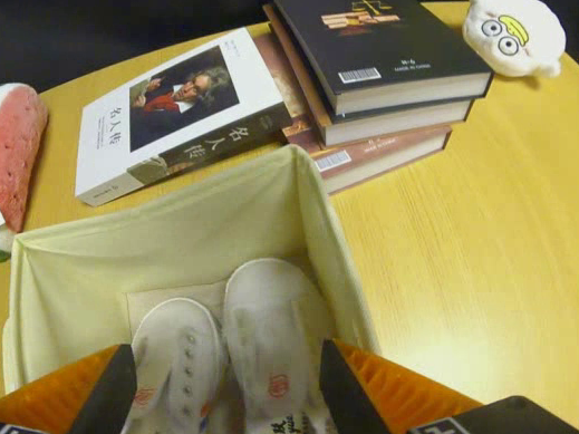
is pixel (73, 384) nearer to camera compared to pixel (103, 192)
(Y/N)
Y
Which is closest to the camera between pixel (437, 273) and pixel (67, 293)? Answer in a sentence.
Of pixel (437, 273) and pixel (67, 293), nearest the camera position is pixel (67, 293).
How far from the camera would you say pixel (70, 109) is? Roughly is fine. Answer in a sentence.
From where the picture was taken, pixel (70, 109) is about 50 centimeters away.
